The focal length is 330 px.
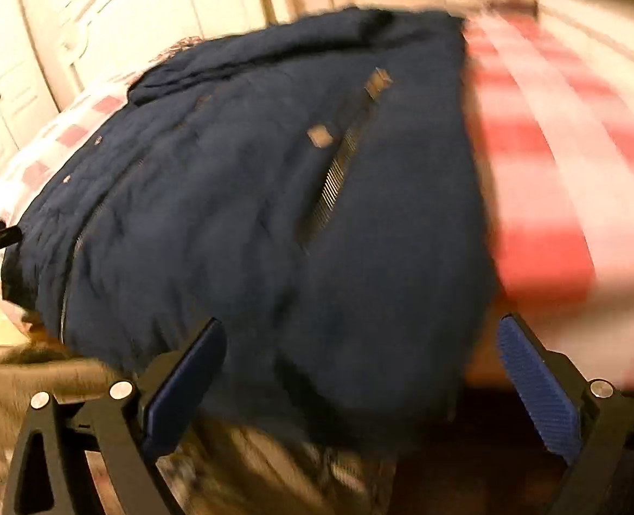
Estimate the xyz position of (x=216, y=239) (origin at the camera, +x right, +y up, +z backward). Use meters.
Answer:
(-0.048, 0.008, -0.154)

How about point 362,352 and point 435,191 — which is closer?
point 362,352

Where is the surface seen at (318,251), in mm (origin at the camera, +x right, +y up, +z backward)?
(0, 2, -139)

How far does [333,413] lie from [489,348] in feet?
0.239

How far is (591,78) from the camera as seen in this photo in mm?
206

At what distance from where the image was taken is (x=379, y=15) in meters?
0.312

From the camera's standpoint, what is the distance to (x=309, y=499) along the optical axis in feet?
0.558

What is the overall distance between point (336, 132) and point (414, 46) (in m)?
0.153

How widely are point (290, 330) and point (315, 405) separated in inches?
1.20

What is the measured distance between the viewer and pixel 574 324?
0.118m

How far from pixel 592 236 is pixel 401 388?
0.108 metres

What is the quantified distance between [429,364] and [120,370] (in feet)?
0.511

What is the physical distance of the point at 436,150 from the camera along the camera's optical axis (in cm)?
15.5

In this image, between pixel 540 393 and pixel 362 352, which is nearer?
pixel 540 393

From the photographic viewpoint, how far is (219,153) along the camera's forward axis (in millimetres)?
199

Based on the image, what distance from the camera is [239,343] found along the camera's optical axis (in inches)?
5.25

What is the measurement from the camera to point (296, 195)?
6.38 inches

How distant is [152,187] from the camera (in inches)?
7.66

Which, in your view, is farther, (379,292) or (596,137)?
(596,137)

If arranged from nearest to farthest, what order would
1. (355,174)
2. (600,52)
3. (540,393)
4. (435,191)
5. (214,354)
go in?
(540,393), (214,354), (435,191), (355,174), (600,52)

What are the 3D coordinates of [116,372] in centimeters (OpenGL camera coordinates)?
(-11.2, -6.5, -15.4)

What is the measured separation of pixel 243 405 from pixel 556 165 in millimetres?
203

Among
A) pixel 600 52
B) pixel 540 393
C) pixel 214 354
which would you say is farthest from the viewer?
pixel 600 52
